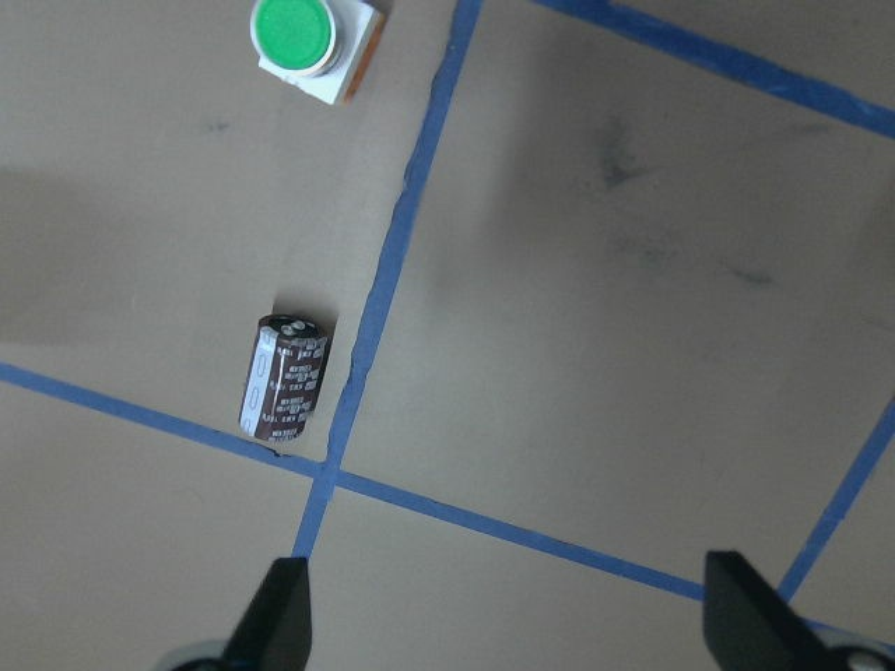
**Question:** The capacitor at (283, 379) sideways from the fingers: how far, in cm? Leave out the unit. Positive means right.
**Answer:** -8.4

**Question:** How does the arm need to move the fingertips, in the gripper frame, to reach the green cap at (301, 34), in cm? Leave out the unit. Use signs: + is right and up and forward.
**Answer:** [-5.9, 14.7, 5.5]

**Question:** From the tips of the fingers, how far forward along the approach axis is the capacitor at (283, 379), in cm? Leave out the unit.
**Answer:** 11.8

**Question:** Homework: in the wrist camera image, how far above or below the gripper axis is the capacitor at (283, 379), in cm? Leave out the unit. Positive means up.
**Answer:** 2.8

